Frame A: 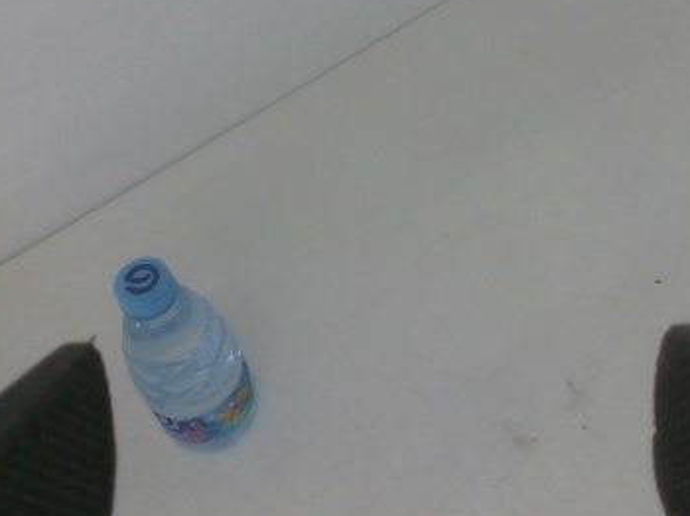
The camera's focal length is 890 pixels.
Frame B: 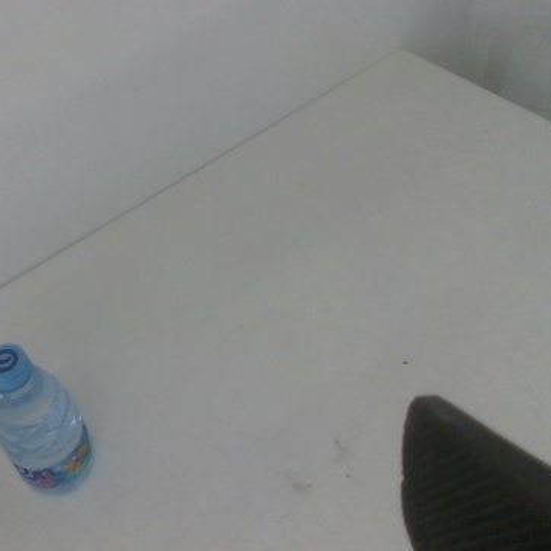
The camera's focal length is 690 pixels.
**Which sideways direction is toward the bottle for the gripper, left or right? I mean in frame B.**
Left

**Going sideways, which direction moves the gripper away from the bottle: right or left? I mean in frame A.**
Right

